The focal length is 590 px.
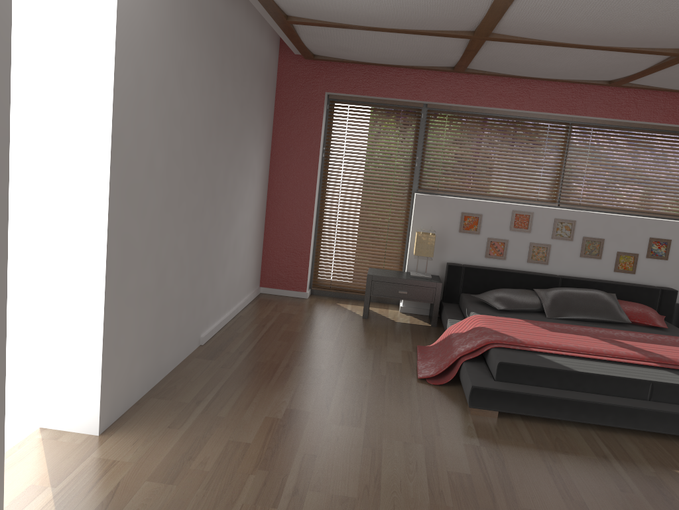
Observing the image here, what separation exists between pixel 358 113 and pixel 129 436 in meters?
4.11

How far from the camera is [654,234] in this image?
5640 millimetres

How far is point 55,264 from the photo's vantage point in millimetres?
2734

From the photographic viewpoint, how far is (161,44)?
3043 millimetres

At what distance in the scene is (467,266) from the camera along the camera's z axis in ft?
18.6

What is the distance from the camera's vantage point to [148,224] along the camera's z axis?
3.14m

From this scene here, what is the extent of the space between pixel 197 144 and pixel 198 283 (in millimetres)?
977

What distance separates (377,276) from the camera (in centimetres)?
550

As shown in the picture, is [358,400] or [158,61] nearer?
[158,61]

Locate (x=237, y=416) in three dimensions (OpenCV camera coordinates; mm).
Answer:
(-559, 877, 3207)

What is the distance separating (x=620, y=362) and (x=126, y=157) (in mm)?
3278

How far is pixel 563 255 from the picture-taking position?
5.74 meters

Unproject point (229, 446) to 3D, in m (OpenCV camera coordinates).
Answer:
(-0.53, 0.93, 2.86)

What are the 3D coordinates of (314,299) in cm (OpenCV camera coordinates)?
(-26, 47, 612)

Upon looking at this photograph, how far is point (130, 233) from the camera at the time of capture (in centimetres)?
293

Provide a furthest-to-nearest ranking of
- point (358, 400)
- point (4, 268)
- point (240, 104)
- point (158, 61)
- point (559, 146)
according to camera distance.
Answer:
point (559, 146) → point (240, 104) → point (358, 400) → point (158, 61) → point (4, 268)

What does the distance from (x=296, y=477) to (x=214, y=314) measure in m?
2.18

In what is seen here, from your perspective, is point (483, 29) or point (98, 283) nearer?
point (98, 283)

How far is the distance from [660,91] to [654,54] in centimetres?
178

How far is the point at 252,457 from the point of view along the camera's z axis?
2778 millimetres

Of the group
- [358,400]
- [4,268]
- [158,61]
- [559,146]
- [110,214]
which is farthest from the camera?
[559,146]

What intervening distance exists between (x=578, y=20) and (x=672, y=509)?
2546 mm

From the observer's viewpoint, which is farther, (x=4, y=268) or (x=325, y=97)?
(x=325, y=97)
